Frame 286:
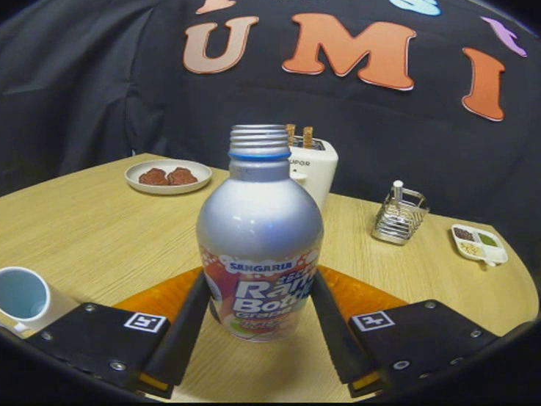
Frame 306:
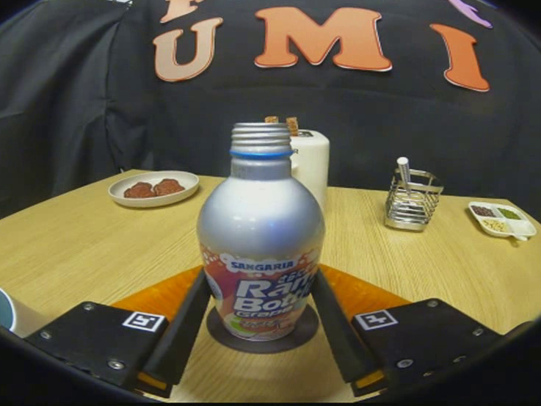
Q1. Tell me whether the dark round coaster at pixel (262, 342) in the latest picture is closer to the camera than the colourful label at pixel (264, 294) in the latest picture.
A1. No.

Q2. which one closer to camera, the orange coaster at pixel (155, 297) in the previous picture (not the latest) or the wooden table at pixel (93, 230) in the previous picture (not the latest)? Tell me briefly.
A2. The orange coaster, by the look of it.

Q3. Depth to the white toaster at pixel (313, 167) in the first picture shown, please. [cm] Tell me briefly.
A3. Roughly 42.5 centimetres from the viewpoint.

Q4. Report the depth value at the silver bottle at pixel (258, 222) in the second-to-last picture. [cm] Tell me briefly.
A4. It's roughly 10.2 centimetres from the lens.

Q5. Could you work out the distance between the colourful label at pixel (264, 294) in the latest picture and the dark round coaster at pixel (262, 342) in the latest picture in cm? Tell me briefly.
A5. My estimate is 9.0 centimetres.

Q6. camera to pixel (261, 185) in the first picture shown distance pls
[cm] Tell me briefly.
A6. Close to 10.8 centimetres.

